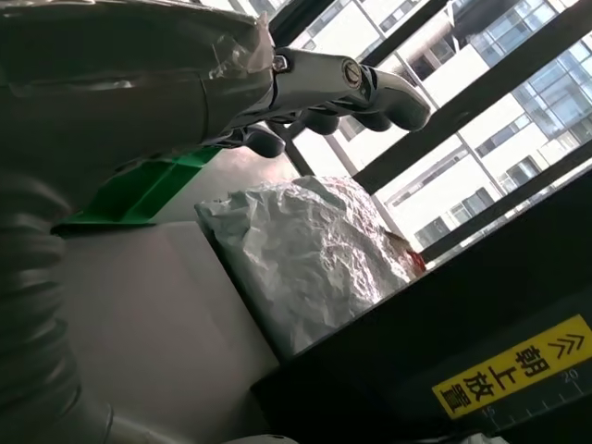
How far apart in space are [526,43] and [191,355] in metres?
2.729

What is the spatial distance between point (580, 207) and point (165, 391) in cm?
25.1

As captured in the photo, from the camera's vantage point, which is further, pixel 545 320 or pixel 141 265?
pixel 141 265

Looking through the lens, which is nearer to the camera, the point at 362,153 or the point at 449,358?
the point at 449,358

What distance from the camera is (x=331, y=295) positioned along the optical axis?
1.249 ft

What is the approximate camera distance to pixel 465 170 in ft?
8.454

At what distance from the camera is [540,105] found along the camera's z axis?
2.315m

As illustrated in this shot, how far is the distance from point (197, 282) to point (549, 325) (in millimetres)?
245

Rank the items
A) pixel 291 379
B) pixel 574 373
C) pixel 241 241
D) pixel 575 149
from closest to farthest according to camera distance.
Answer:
pixel 574 373 < pixel 291 379 < pixel 241 241 < pixel 575 149

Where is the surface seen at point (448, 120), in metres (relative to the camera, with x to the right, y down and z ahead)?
(1.011, -0.672, 2.556)

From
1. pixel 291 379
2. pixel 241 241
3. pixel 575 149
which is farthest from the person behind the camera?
pixel 575 149

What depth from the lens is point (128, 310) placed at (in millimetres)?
252

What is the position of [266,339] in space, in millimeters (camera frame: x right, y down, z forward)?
(-25, 103, 354)

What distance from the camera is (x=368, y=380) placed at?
9.84 inches

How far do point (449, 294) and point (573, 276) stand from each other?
6.5cm

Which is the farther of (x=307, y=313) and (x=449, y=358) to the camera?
(x=307, y=313)

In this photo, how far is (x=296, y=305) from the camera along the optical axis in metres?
0.365

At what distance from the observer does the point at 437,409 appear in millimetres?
230

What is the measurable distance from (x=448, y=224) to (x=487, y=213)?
0.269 m

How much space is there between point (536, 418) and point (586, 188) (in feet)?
0.422

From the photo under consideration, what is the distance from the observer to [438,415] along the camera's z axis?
9.06 inches

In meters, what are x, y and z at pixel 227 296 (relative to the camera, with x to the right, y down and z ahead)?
(-0.057, 0.062, 0.338)

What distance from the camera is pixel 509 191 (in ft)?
8.042
